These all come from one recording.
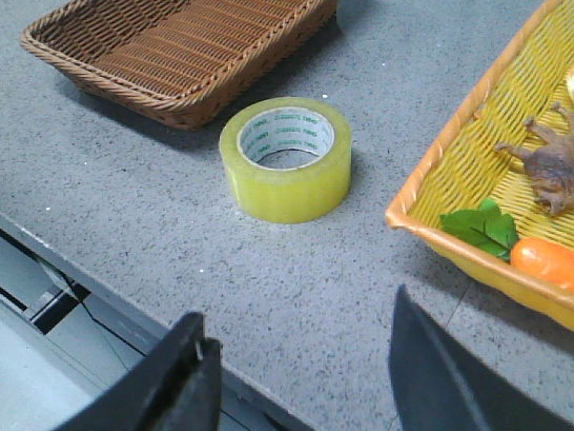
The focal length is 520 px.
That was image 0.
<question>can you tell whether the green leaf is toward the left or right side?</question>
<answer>Right</answer>
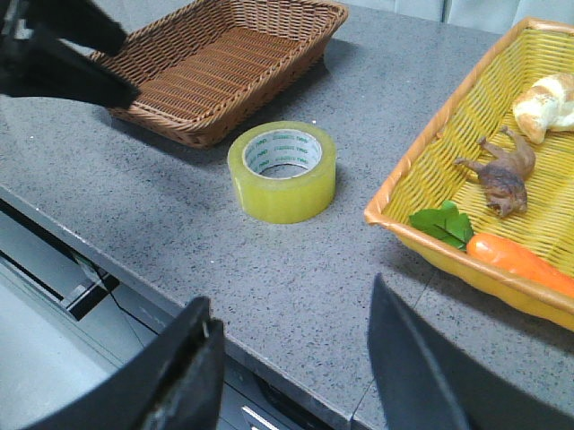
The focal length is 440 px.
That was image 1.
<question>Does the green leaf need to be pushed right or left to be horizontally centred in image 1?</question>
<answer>Left</answer>
